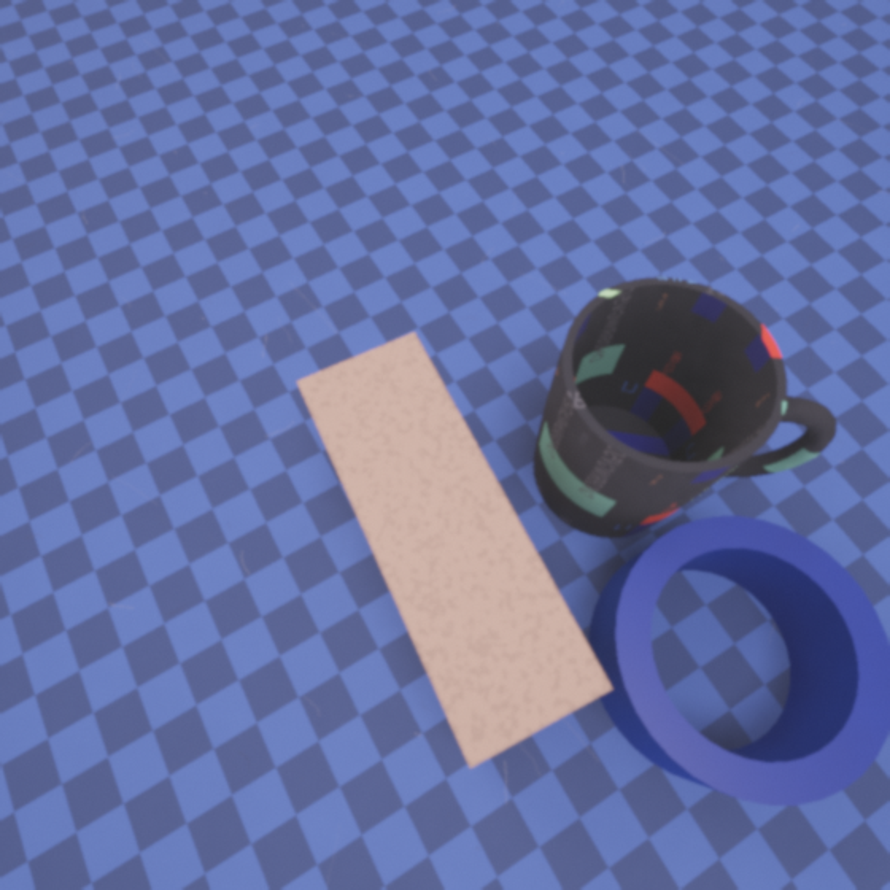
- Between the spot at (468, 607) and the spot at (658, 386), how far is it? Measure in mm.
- 147 mm
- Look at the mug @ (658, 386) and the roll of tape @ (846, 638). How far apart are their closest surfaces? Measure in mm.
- 7 mm
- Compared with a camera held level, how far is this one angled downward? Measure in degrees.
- 67 deg
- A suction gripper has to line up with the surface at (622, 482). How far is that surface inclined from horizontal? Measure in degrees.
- 89 deg
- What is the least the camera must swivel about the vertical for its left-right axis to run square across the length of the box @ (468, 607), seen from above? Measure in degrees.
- 26 deg
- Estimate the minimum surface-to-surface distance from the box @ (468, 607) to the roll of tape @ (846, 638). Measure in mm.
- 12 mm
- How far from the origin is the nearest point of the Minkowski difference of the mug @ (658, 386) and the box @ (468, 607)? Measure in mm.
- 31 mm
